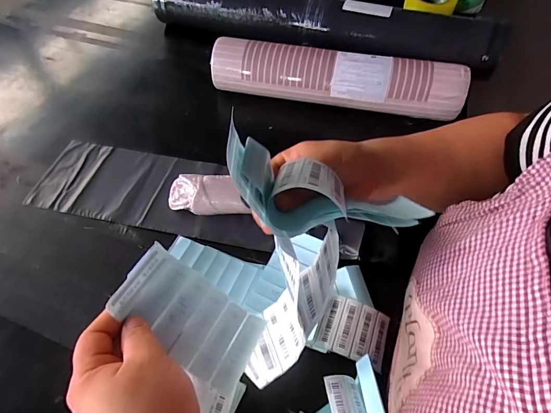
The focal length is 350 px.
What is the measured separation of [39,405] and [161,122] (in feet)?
1.625

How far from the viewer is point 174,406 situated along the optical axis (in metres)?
0.220

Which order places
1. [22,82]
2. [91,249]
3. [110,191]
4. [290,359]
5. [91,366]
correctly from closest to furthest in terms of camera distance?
[91,366]
[290,359]
[91,249]
[110,191]
[22,82]

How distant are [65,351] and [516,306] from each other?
48.9 centimetres

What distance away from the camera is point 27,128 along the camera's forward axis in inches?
26.43

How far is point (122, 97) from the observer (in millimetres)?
720

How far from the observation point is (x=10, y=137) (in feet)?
2.163

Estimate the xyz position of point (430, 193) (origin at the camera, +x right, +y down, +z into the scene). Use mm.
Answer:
(159, -13, 354)

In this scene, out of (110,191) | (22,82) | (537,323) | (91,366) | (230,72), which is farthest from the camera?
(22,82)

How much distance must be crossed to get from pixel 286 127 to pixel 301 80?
4.33 inches

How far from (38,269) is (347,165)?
47.0 cm

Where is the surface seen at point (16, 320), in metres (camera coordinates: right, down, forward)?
(-0.347, 0.153, 0.462)

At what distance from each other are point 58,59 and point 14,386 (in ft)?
2.277

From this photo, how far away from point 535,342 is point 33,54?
3.381 feet

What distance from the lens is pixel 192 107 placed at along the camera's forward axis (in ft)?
2.374

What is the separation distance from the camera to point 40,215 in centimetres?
55.5

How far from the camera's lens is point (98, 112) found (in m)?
0.686

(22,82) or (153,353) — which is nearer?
(153,353)

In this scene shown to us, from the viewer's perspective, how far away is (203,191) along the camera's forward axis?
1.689 feet

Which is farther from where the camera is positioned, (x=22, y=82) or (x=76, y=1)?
(x=76, y=1)

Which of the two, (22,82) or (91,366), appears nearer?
(91,366)

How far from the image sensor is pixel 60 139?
651 millimetres

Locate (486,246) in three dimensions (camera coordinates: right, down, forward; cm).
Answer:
(15.3, 2.9, 25.0)
